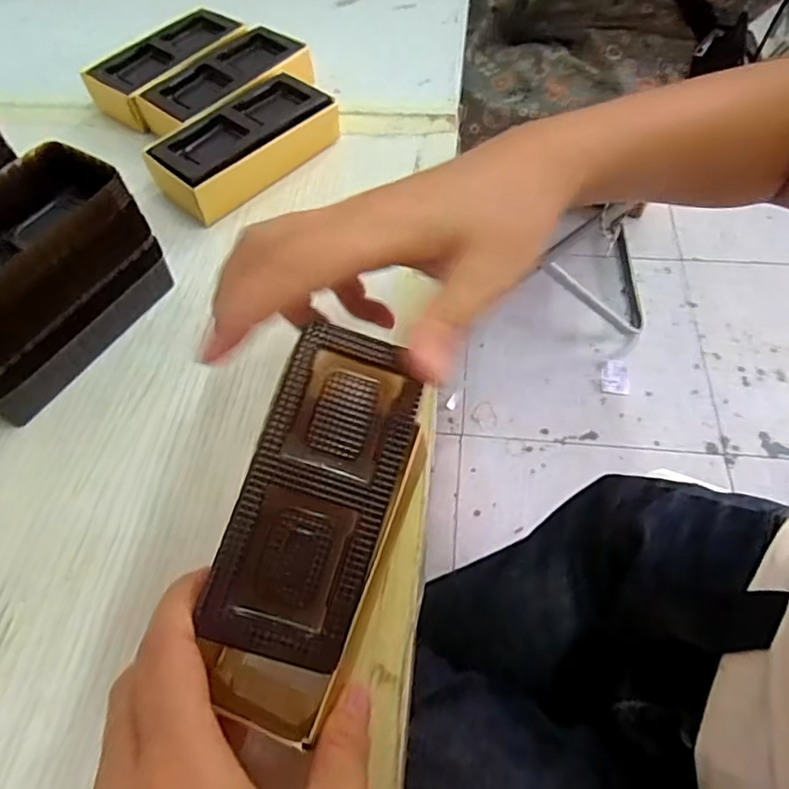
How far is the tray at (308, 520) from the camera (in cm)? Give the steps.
Edges: (374, 336), (261, 658)
Actual size ~ 12.0 cm
Size in pixels = sqrt((374 - 261)**2 + (658 - 336)**2) = 341 px
Focal length ~ 590 px
Depth = focal length * actual size / size in pixels = 590 * 12.0 / 341 = 20.8 cm
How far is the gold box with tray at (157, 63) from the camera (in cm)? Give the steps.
Edges: (204, 8), (104, 115)
Actual size ~ 11.3 cm
Size in pixels = sqrt((204 - 104)**2 + (115 - 8)**2) = 146 px
Depth = focal length * actual size / size in pixels = 590 * 11.3 / 146 = 45.7 cm
